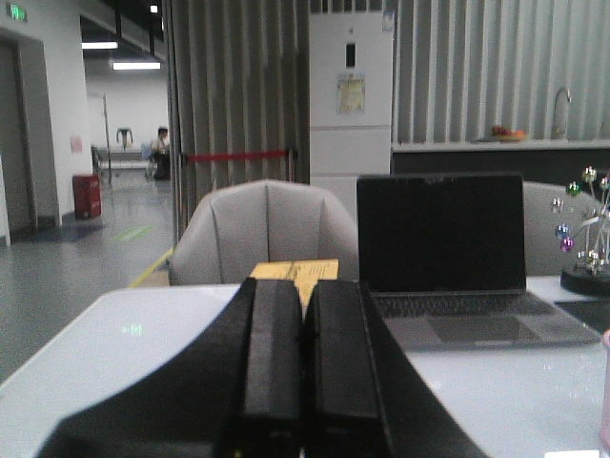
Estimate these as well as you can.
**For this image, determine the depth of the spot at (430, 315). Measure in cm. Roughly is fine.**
73

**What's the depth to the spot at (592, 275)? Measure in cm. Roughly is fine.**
84

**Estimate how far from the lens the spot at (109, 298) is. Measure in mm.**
860

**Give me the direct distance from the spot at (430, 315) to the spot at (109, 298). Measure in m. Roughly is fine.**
0.57

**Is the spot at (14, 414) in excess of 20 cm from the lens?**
yes

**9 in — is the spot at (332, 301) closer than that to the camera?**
yes

